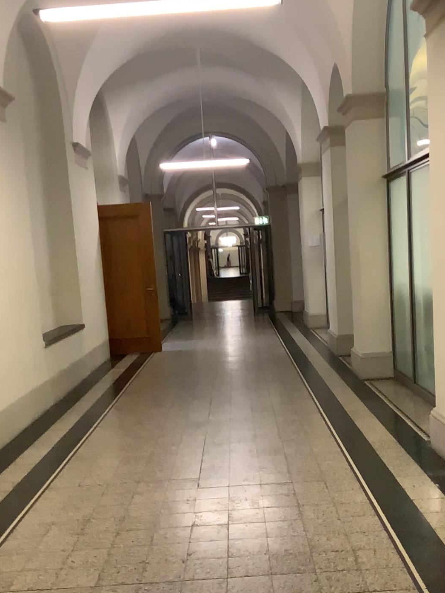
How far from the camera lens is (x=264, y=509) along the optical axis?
3.77 m

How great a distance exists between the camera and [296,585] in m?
2.87

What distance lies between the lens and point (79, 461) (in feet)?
16.1

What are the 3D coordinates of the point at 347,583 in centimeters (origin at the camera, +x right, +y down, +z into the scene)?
(54, 124, 287)

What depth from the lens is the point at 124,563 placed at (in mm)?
3194

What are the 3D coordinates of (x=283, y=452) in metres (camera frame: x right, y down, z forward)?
(0.44, 1.12, 4.81)

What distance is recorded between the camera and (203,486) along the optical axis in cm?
420

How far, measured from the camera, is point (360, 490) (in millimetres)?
3954

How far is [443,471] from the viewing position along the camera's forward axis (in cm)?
427

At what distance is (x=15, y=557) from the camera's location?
11.0 feet

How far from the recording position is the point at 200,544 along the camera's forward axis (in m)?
3.35

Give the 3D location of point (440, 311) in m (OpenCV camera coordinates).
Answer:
(1.42, 0.10, 4.42)
